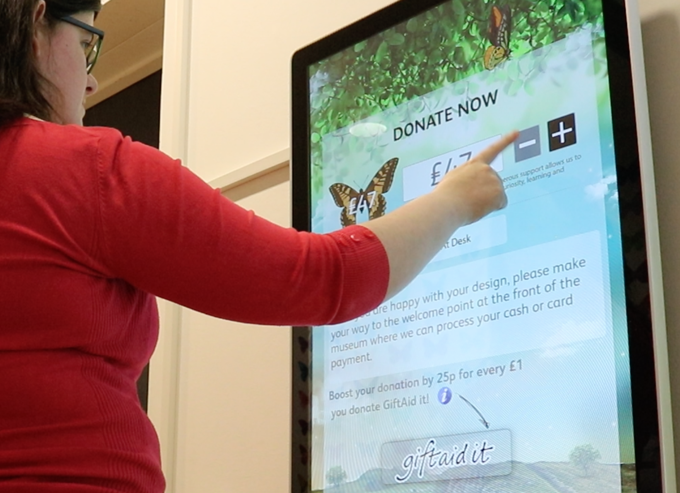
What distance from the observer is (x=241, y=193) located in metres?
2.04

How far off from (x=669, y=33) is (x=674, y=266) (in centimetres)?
33

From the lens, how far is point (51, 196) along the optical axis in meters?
0.86

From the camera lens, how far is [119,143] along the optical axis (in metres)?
0.90

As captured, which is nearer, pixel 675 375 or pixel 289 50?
pixel 675 375

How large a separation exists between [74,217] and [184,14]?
64.0 inches

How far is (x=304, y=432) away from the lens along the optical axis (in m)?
1.51

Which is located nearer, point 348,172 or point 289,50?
point 348,172

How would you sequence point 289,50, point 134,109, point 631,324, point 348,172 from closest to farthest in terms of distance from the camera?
point 631,324
point 348,172
point 289,50
point 134,109

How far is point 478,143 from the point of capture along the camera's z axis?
4.46ft

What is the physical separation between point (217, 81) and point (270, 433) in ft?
2.98

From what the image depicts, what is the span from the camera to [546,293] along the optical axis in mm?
1191

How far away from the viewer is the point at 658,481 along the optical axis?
1008 millimetres

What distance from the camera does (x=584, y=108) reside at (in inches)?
46.9

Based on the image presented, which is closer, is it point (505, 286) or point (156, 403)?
point (505, 286)

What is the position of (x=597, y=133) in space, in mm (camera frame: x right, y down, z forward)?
(334, -146, 1162)

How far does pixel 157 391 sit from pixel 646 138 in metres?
1.36

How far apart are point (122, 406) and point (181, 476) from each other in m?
1.15

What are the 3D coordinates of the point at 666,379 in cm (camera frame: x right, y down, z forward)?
(38, 15, 104)

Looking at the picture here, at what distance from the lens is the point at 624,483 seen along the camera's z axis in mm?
1048

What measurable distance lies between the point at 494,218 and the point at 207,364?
938mm

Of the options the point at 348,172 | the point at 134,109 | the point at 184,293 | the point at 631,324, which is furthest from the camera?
the point at 134,109

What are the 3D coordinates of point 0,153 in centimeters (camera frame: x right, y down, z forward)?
(-34, -9, 89)
